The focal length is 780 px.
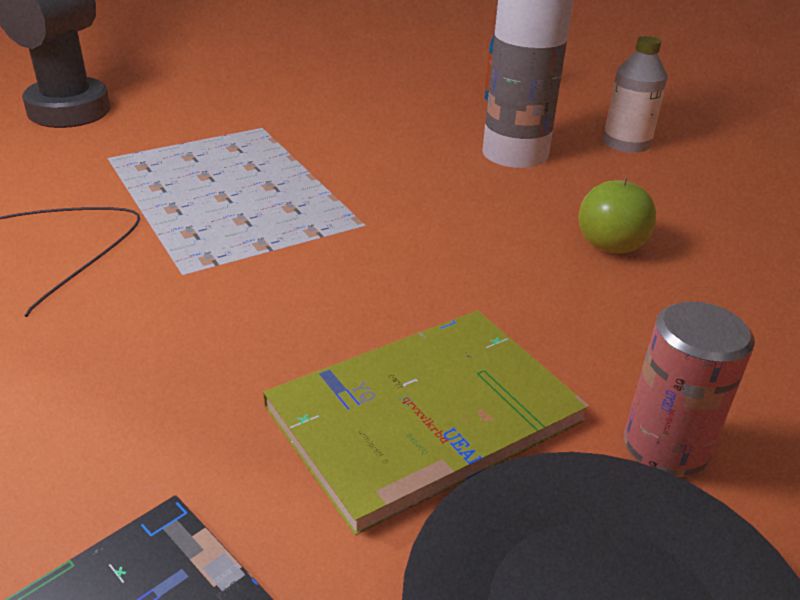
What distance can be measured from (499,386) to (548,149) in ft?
1.554

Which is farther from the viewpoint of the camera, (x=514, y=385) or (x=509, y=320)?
(x=509, y=320)

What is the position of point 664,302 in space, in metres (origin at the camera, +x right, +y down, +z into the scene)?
(0.263, 0.002, 0.771)

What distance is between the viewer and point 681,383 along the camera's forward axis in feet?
1.752

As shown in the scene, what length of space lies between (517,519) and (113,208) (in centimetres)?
58.7

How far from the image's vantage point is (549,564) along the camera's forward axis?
51.7 cm

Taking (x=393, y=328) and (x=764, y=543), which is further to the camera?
(x=393, y=328)

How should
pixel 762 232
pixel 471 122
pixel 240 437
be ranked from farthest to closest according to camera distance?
pixel 471 122
pixel 762 232
pixel 240 437

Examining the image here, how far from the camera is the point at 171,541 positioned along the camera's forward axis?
0.515 m

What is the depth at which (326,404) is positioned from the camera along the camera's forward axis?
614 mm

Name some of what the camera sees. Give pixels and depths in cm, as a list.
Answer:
- bottle [636, 98]: 100.7 cm

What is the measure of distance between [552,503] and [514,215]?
426 mm

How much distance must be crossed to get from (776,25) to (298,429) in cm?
143.3

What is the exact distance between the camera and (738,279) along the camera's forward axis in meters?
0.809

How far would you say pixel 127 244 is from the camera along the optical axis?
2.701 ft

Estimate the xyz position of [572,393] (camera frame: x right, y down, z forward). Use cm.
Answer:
(14.1, 7.6, 63.4)

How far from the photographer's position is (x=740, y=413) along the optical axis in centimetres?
64.6

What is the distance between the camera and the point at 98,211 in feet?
2.876
